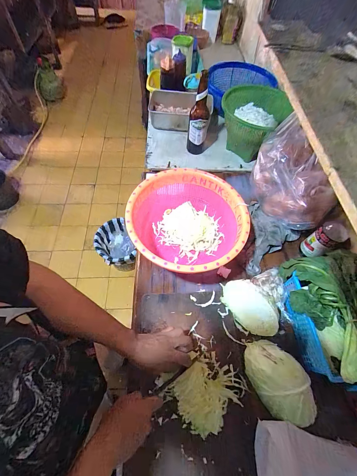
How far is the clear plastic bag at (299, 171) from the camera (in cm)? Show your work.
Opposite edges: (266, 137), (311, 229)
True span ≈ 32.1 cm
Apparent span = √((311 − 266)² + (229 − 137)²) = 102 px
Focal length ≈ 220 px
Distance = focal length × true span ÷ apparent span = 220 × 32.1 ÷ 102 = 69.2 cm
